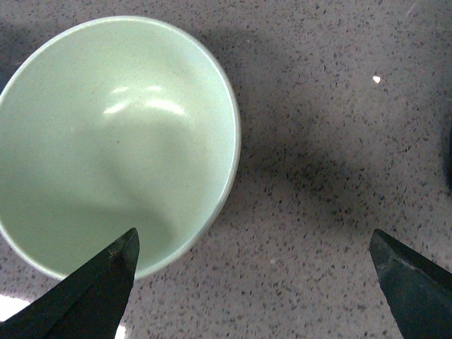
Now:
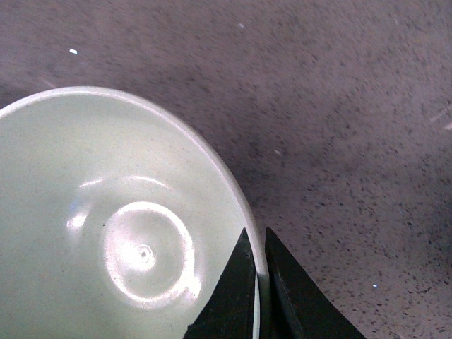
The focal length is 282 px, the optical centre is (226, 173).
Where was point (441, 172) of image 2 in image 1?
[414, 34]
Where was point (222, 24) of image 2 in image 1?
out of view
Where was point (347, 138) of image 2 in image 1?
[316, 16]
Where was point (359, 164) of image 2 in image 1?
[331, 39]
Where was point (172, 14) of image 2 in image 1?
out of view
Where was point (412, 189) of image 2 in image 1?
[387, 55]
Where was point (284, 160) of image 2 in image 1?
[256, 46]
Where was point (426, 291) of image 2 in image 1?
[408, 149]
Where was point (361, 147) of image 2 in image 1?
[332, 22]
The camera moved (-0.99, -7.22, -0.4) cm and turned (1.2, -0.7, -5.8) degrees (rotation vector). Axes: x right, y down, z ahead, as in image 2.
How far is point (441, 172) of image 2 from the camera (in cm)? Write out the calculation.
Match in image 1: (414, 34)
Lens distortion: small
Without the rotation = (414, 34) rotated by (-1.2, 0.7, 5.8) degrees = (430, 60)
Shift in y = 60 − 172 = -112 px
Pixels from centre = 60 − 173 = -113 px
Depth = (focal length × move down − pixels from centre × move ahead) / shift = (282 × (-7.22) − (-113) × (-0.4)) / (-112) = (-2036.04 − 45.2) / (-112) = -2081.24 / (-112) = 18.6 cm
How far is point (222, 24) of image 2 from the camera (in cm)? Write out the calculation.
Match in image 1: out of view, so can't triangulate
Estimated depth ≈ 22.8 cm
